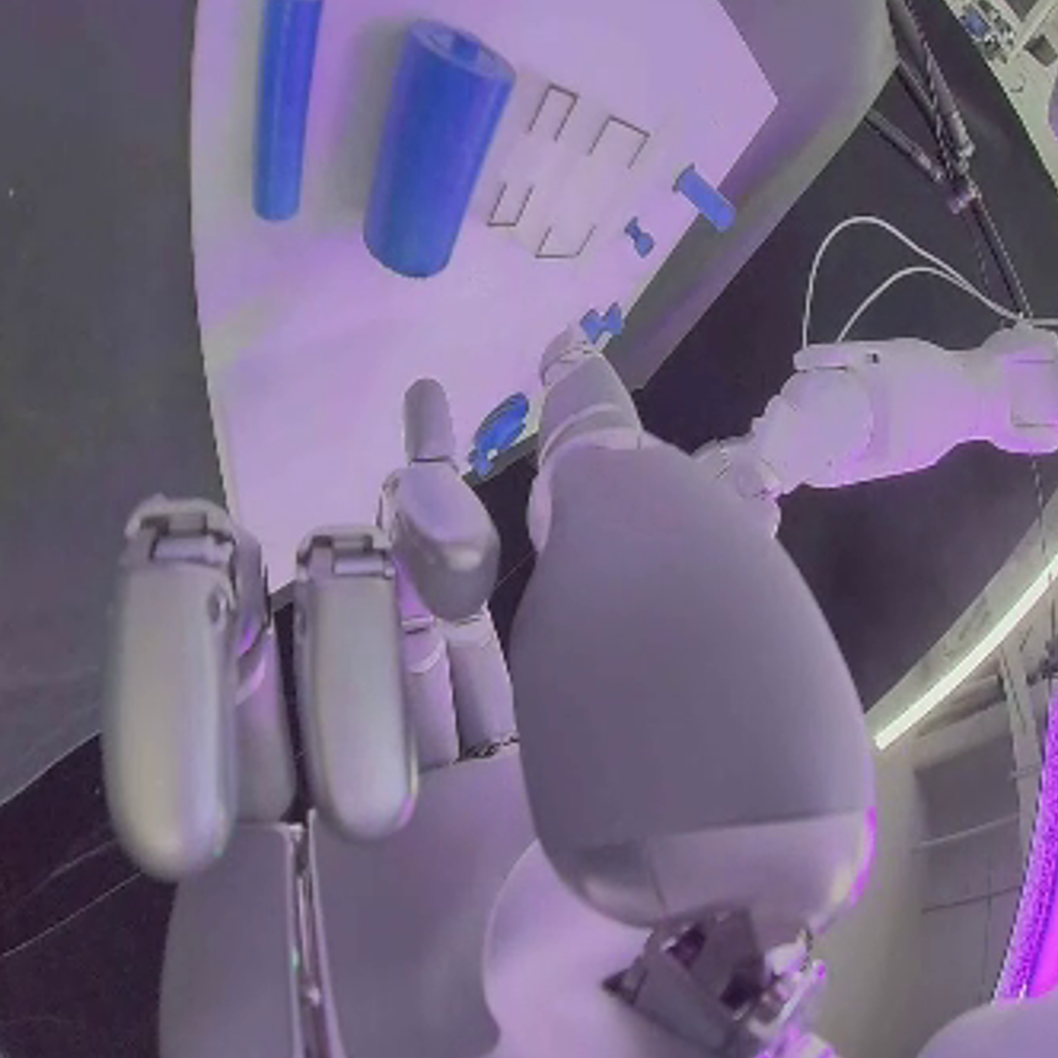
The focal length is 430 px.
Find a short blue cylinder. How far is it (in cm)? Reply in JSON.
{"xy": [450, 87], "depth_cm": 8.7}
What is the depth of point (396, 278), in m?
0.168
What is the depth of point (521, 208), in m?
0.168
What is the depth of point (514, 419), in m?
0.380
